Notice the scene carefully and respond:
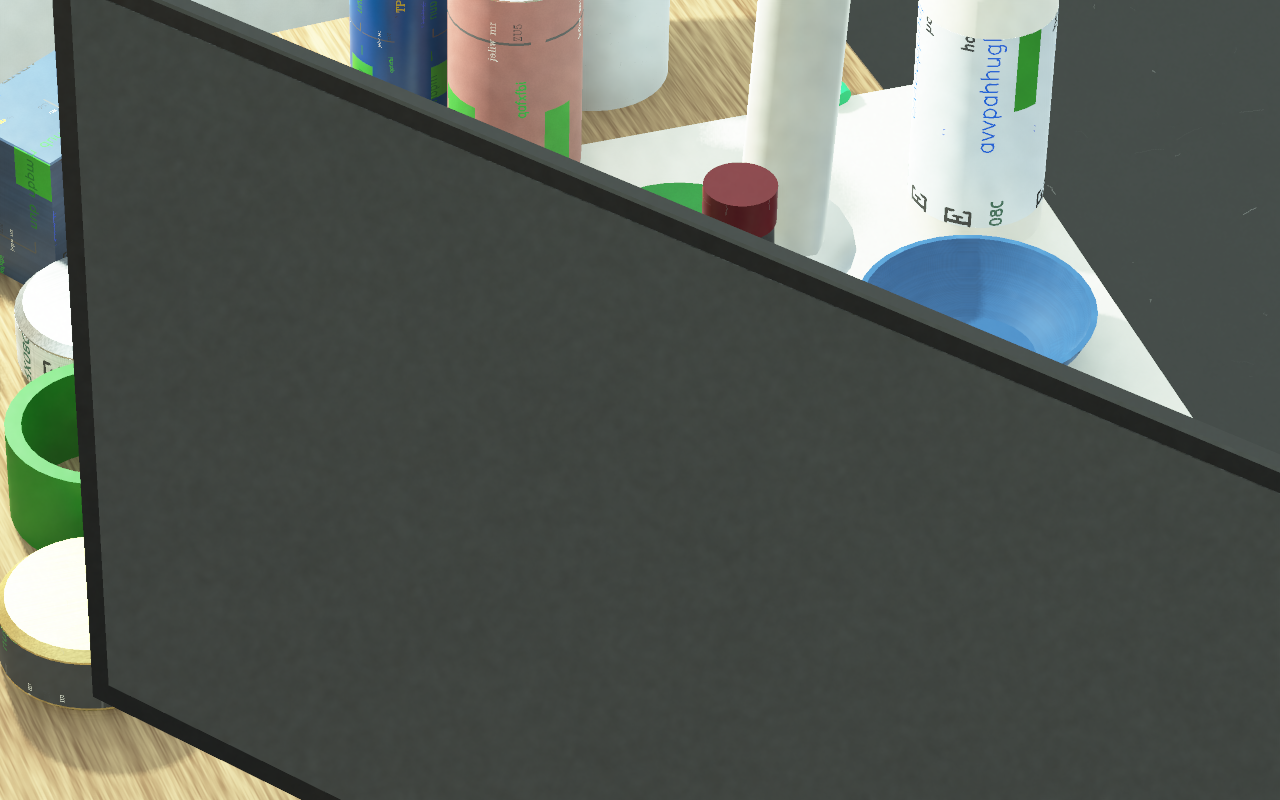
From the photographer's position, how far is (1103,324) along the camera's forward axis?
2.536 meters

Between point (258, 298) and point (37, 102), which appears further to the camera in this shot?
point (37, 102)

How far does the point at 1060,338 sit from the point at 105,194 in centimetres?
68.9

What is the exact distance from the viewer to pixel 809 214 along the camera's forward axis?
7.775 ft

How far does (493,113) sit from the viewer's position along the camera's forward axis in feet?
8.445

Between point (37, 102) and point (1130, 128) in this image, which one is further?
point (1130, 128)

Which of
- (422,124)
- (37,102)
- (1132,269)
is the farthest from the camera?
(1132,269)

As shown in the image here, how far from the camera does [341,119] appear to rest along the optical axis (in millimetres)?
1846

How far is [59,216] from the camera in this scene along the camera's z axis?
8.219ft

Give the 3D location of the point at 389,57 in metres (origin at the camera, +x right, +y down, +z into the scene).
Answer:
(-0.124, -0.169, 2.616)

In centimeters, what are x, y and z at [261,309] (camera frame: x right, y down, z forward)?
(-13.7, -3.3, 192.4)

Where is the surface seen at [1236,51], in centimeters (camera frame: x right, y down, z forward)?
(47.7, -27.9, 424.4)

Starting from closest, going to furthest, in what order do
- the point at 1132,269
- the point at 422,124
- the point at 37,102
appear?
the point at 422,124 → the point at 37,102 → the point at 1132,269

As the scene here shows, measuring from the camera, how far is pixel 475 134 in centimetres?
181.1

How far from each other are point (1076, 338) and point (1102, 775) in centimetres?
71.6

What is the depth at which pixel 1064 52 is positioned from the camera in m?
4.238

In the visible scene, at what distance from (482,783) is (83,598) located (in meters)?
0.372

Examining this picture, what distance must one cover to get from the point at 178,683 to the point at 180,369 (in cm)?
15.9

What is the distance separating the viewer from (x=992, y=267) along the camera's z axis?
2535 millimetres

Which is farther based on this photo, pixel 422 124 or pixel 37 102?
pixel 37 102

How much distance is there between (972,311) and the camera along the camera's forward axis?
2.533 m

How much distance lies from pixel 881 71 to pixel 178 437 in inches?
89.27

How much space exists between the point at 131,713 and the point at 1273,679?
556mm
